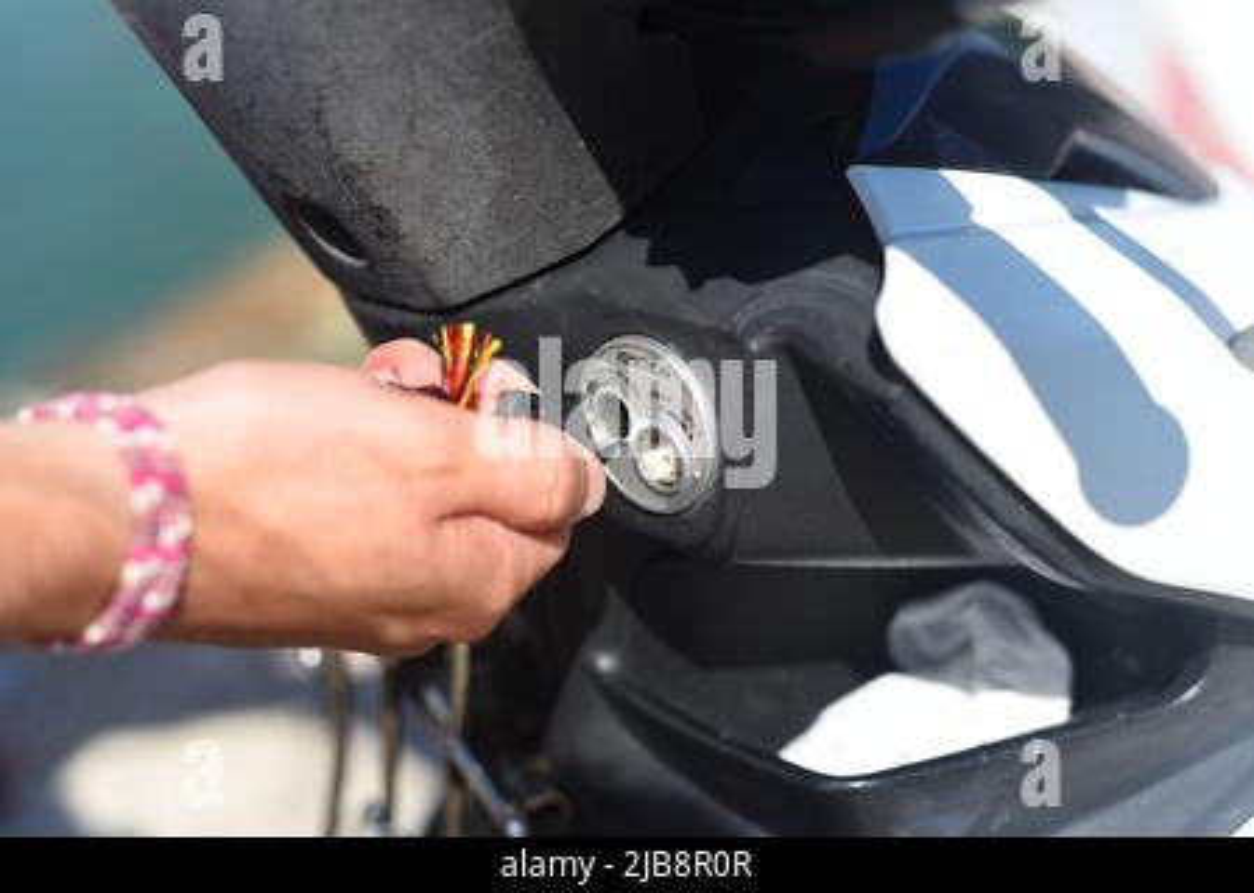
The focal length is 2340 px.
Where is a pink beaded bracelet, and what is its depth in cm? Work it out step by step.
Position in the image: (149, 514)
Edge pixels: (115, 394), (152, 632)
Span in the image = √((152 − 115)² + (632 − 394)²) = 241 px
Actual span ≈ 5.6 cm
Distance = focal length × actual span ÷ span in the image = 2340 × 5.6 ÷ 241 = 54.4 cm
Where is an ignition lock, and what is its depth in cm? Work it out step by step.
Position in the image: (649, 422)
Edge pixels: (615, 339), (685, 509)
Span in the image = √((685 − 615)² + (509 − 339)²) = 184 px
Actual span ≈ 5.2 cm
Distance = focal length × actual span ÷ span in the image = 2340 × 5.2 ÷ 184 = 66.1 cm
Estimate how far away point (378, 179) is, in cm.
62.9
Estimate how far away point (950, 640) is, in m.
0.770
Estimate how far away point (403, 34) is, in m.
0.602
